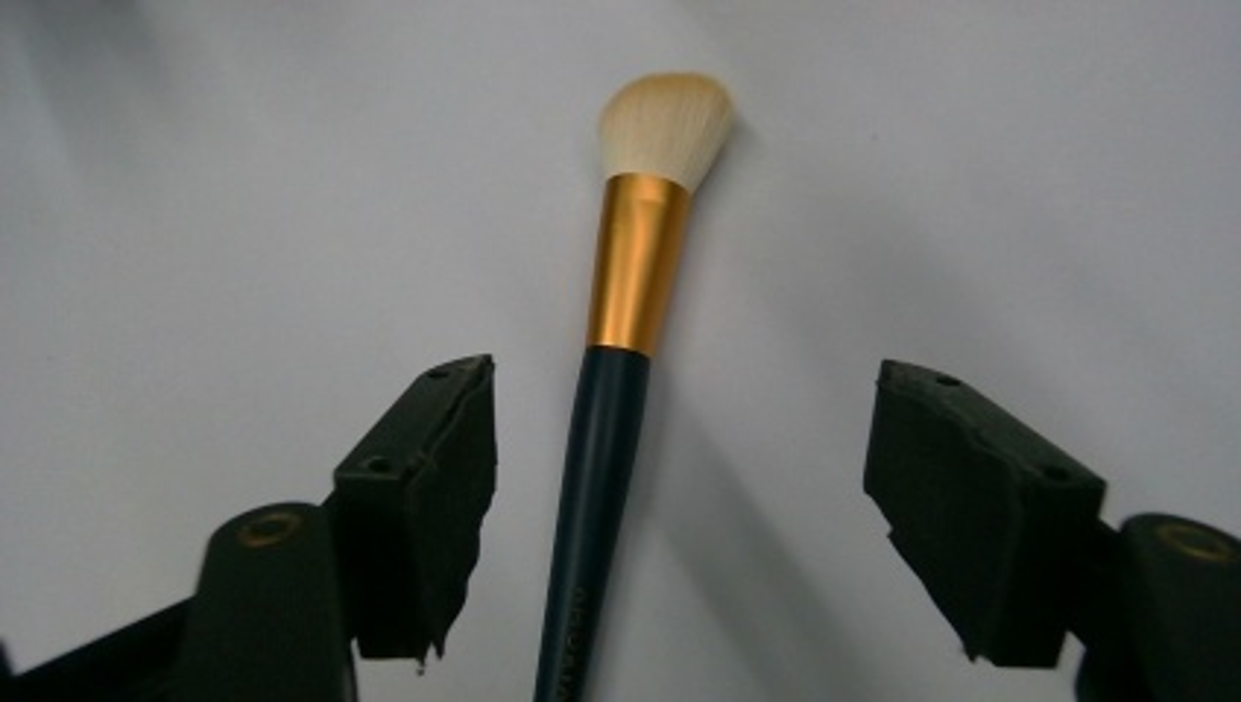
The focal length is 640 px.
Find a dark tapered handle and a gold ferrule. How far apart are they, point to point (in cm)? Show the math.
Dark tapered handle: pixel (604, 428), depth ≈ 14.9 cm
Gold ferrule: pixel (645, 217), depth ≈ 15.8 cm
Gap in the image plane ≈ 5.2 cm
Depth gap = 15.8 - 14.9 = 0.9 cm
Distance = √(gap in the image plane² + depth gap²) = √(5.2² + 0.9²) = 5.3 cm
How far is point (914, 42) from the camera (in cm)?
18.0
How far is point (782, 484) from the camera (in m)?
0.154
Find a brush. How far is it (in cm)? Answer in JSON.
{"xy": [665, 121], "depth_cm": 16.1}
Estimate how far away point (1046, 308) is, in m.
0.157
